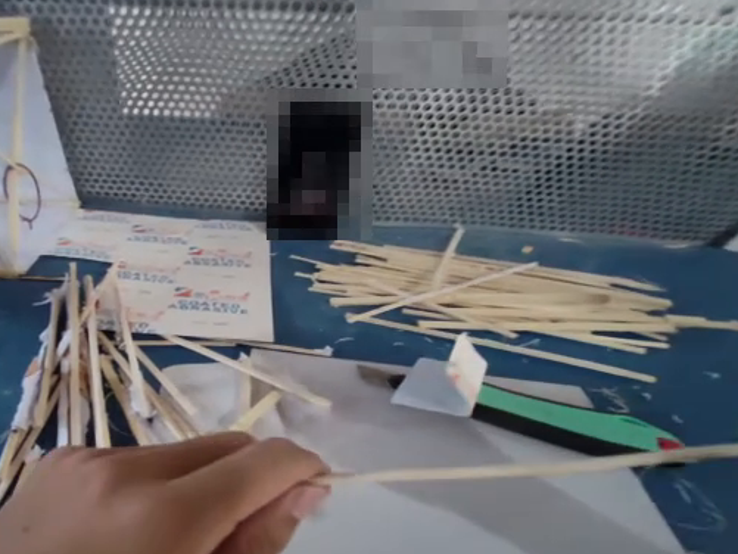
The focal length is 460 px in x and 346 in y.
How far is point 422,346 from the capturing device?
38.0cm

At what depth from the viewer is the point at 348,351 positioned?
351 mm

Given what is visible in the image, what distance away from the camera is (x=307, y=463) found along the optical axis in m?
0.127

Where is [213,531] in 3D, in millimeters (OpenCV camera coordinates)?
(-35, 84, 97)

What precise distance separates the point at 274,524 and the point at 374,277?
0.355 m

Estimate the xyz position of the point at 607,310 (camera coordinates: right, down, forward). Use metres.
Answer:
(0.192, 0.045, 0.481)

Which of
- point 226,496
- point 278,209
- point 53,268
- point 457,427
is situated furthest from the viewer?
point 278,209

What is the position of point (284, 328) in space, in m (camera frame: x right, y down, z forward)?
(-0.063, 0.050, 0.356)

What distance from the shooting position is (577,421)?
31.1cm

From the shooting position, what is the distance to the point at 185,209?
55.1 cm

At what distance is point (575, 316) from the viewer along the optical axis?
46.3 centimetres

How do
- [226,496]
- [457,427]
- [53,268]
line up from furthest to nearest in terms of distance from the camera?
[53,268], [457,427], [226,496]

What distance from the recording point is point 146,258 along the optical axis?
1.395 feet

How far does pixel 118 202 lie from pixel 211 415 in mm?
414

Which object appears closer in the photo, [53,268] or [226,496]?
[226,496]

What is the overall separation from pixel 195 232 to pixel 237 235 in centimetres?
4.7

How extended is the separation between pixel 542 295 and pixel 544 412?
191 millimetres

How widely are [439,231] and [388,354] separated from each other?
0.295m

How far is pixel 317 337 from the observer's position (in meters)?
0.357

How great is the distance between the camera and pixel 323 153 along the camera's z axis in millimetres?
555

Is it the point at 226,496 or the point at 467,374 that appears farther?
the point at 467,374

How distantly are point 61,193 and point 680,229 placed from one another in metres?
0.700

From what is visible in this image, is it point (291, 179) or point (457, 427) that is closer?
point (457, 427)
